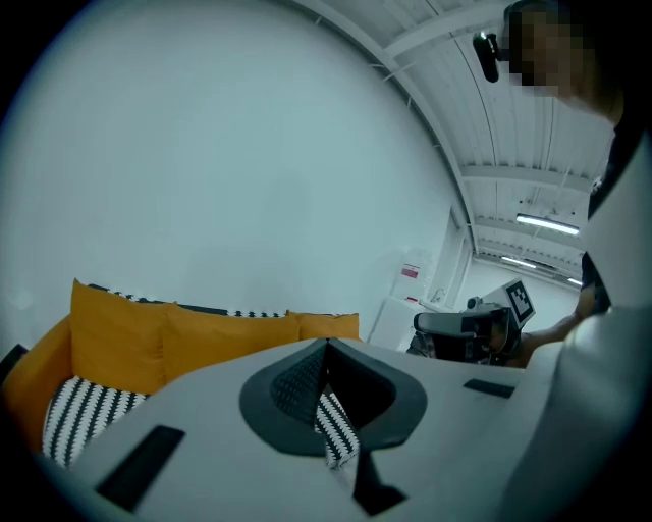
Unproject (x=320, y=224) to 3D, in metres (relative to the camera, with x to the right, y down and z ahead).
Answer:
(-0.022, -0.214, 0.856)

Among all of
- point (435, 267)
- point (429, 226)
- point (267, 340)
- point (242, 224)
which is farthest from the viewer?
point (435, 267)

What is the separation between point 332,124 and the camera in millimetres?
741

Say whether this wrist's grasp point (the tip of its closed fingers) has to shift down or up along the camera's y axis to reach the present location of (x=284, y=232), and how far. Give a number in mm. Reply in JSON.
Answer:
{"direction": "up", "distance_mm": 203}

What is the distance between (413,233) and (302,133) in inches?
52.70

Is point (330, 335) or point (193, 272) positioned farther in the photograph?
point (330, 335)

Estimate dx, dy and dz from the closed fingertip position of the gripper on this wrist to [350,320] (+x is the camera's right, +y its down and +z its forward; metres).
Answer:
(0.158, 0.309, 0.803)

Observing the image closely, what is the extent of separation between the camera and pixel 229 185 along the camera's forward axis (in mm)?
569

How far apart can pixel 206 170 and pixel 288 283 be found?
67.8 centimetres

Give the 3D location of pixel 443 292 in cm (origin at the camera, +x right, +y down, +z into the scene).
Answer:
(199.7, 49.7, 216.9)

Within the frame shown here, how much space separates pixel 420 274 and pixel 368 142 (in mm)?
1117

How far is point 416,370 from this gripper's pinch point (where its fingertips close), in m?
0.07

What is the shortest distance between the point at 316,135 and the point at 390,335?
1.58 meters

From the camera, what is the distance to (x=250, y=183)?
61.4cm

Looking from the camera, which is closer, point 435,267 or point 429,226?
point 429,226

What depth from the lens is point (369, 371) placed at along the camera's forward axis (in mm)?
63

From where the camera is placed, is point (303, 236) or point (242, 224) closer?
point (242, 224)

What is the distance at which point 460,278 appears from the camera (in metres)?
3.81

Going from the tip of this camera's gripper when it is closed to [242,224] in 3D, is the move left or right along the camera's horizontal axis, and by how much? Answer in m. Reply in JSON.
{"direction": "left", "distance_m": 0.377}

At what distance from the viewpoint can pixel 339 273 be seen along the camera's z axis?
3.308ft

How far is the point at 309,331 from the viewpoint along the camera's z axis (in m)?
0.69

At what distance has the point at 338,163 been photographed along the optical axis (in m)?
0.82

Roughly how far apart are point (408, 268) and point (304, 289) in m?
0.95

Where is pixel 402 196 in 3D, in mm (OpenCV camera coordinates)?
(700, -590, 1218)

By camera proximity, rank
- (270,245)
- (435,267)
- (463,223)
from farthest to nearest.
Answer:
(463,223), (435,267), (270,245)

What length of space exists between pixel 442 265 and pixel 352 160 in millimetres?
2767

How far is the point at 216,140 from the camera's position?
0.48 meters
